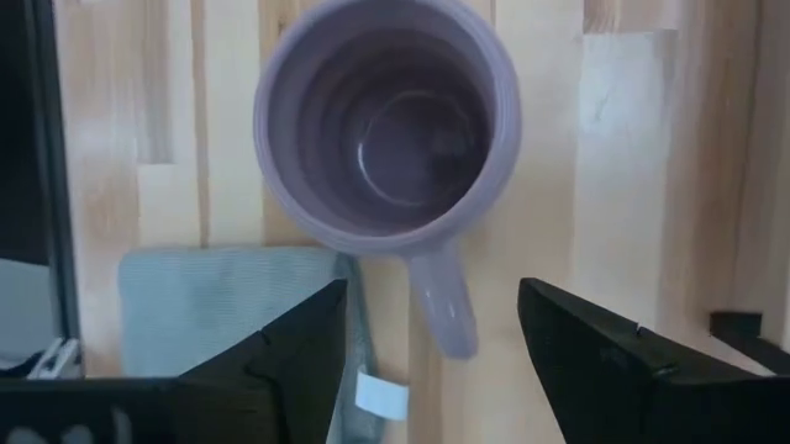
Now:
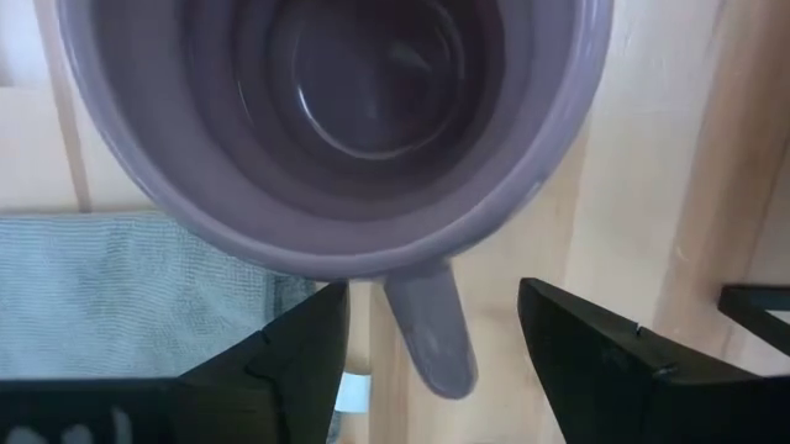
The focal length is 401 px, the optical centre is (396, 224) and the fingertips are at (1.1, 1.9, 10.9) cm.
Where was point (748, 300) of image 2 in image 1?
[737, 327]
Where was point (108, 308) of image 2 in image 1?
[213, 320]
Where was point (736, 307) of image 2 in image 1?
[727, 333]
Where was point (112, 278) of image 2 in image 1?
[220, 296]
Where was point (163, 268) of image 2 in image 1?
[256, 288]
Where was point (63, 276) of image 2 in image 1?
[185, 294]
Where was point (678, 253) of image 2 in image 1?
[664, 284]
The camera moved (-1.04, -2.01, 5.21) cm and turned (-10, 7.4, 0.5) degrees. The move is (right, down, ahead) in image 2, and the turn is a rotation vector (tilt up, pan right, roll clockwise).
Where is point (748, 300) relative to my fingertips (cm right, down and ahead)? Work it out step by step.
Same point in image 1: (737, 327)
Lens distortion: small
Corrected for the turn = (737, 327) rotated by (10, -7.4, -0.5) degrees = (649, 247)
Shift in x = 649 - 748 = -99 px
Pixels from centre = 649 - 396 = 253 px
Depth = (focal length × move right - pixels from centre × move ahead) / shift = (401 × (-1.04) - 253 × 5.21) / (-99) = (-417.04 - 1318.13) / (-99) = -1735.17 / (-99) = 17.5 cm
Right of the camera ≈ 15.6 cm
Down from the camera ≈ 3.4 cm
From the fingertips = (right, down, depth) - fingertips = (15.6, 3.4, 17.5) - (1.1, 1.9, 10.9) = (14.5, 1.5, 6.6) cm
Would the fingertips close on that exact spot? no
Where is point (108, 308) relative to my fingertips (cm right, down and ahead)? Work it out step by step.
Same point in image 1: (213, 320)
Lens distortion: small
Corrected for the turn = (213, 320) rotated by (10, -7.4, -0.5) degrees = (153, 254)
Shift in y = 254 - 308 = -54 px
Pixels from centre = 254 - 224 = 30 px
Depth = (focal length × move down - pixels from centre × move ahead) / shift = (401 × (-2.01) - 30 × 5.21) / (-54) = (-806.01 - 156.3) / (-54) = -962.31 / (-54) = 17.8 cm
Right of the camera ≈ -13.0 cm
Down from the camera ≈ 3.8 cm
From the fingertips = (right, down, depth) - fingertips = (-13.0, 3.8, 17.8) - (1.1, 1.9, 10.9) = (-14.1, 1.9, 6.9) cm
Would the fingertips close on that exact spot? no
